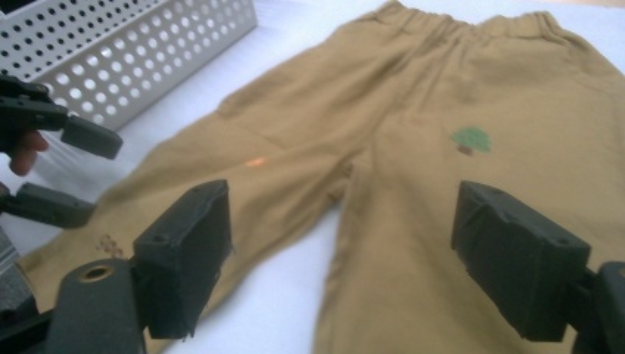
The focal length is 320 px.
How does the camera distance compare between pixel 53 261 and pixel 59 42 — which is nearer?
pixel 53 261

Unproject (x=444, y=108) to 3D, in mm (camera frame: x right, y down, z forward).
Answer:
(112, -58, 271)

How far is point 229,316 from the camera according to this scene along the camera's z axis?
192 millimetres

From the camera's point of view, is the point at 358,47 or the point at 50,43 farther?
the point at 50,43

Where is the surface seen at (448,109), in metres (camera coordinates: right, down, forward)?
(0.115, -0.057, 0.270)

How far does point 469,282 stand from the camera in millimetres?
179

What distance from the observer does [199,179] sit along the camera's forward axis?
0.269 m

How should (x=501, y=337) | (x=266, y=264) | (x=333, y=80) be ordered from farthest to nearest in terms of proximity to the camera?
1. (x=333, y=80)
2. (x=266, y=264)
3. (x=501, y=337)

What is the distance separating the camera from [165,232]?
69 millimetres

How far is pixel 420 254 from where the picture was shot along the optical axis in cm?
19.5

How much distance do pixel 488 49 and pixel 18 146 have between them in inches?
15.72

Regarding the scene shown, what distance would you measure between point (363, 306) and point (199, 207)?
0.133 m

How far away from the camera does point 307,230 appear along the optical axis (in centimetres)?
22.0

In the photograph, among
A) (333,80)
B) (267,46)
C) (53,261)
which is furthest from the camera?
(267,46)

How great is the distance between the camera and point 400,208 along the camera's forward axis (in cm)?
21.7

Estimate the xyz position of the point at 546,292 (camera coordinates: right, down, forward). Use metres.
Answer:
(0.050, 0.025, 0.068)

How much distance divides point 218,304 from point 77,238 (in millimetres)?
133

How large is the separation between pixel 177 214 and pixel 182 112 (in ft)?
0.950

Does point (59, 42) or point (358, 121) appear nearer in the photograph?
point (358, 121)

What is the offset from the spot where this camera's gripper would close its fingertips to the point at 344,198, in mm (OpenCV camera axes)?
(13, 8, 103)

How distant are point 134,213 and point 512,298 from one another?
263 millimetres

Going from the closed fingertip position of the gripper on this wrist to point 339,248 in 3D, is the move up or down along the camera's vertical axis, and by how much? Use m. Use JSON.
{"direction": "down", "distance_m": 0.039}

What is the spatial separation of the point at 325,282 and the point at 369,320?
0.110 feet

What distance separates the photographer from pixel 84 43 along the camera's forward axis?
17.39 inches

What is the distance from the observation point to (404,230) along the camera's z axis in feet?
0.680

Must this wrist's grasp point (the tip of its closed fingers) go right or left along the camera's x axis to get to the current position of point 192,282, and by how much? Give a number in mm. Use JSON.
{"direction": "left", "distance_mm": 36}

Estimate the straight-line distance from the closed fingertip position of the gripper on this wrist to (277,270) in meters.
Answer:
0.111
